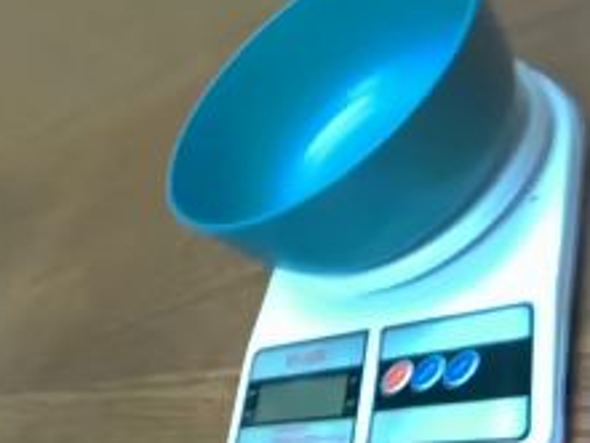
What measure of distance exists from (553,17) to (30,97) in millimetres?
606

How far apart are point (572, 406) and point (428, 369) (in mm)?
52

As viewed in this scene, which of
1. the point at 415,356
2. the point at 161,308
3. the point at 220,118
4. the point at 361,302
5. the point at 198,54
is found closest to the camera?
the point at 415,356

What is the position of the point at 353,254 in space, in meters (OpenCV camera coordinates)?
(0.022, 0.014, 0.373)

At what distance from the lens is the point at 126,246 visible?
65.3cm

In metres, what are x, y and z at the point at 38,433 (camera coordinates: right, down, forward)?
(-0.169, 0.142, 0.556)

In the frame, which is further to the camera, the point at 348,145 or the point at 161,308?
the point at 161,308

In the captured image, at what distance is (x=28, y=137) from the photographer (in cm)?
98.9

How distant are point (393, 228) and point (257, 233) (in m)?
0.054

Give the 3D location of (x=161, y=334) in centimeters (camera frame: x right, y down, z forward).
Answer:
(-8.4, 7.1, 54.0)

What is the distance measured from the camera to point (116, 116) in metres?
0.857

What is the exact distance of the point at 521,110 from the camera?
0.392 m

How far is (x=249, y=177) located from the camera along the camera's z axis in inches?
18.22

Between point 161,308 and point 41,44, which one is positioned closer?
point 161,308

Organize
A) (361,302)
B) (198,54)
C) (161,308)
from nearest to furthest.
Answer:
(361,302), (161,308), (198,54)

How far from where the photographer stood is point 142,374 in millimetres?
524

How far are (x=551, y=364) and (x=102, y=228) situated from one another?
44.2cm

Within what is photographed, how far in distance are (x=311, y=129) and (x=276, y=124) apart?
1.8 cm

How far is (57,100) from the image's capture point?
92.5 cm

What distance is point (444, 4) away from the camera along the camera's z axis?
16.66 inches

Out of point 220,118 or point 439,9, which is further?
point 220,118

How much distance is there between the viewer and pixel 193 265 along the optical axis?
0.571 metres

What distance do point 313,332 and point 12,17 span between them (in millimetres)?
580
